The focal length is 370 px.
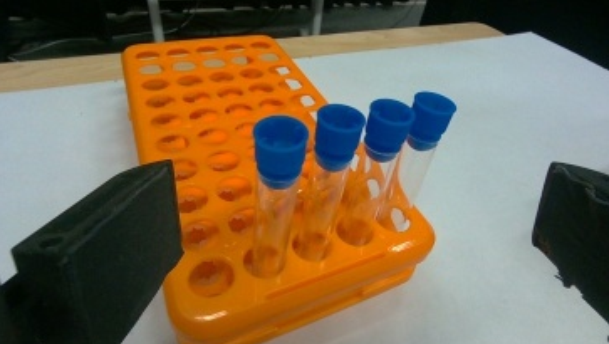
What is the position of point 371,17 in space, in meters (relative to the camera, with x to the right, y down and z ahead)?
(0.433, -0.992, 2.289)

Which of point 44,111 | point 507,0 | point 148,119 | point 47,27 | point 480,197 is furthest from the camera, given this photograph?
point 47,27

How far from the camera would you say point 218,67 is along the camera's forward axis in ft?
0.91

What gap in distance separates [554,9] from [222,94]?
43.52 inches

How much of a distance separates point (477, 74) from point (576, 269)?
40.9 cm

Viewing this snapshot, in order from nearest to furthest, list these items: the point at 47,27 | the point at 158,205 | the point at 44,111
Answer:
the point at 158,205 < the point at 44,111 < the point at 47,27

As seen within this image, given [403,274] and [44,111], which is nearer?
[403,274]

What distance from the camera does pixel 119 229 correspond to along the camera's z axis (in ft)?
0.22

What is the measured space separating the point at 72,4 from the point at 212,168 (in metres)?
1.61

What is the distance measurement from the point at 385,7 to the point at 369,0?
0.15 m

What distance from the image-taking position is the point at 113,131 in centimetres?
28.5

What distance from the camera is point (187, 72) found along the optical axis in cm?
26.6

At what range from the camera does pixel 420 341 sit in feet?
0.61

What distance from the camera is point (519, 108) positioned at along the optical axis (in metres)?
0.38

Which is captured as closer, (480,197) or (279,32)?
(480,197)

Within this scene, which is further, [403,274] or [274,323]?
[403,274]

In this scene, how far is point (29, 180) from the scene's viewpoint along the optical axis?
0.24m

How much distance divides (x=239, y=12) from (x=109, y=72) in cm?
193.3

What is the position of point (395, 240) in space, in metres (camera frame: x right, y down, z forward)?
(0.043, 0.033, 0.172)

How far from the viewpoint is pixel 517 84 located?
416 mm

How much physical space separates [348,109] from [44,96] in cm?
29.7

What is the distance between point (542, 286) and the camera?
0.710 ft

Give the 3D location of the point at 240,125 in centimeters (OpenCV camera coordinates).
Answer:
(-3.9, -2.9, 22.8)
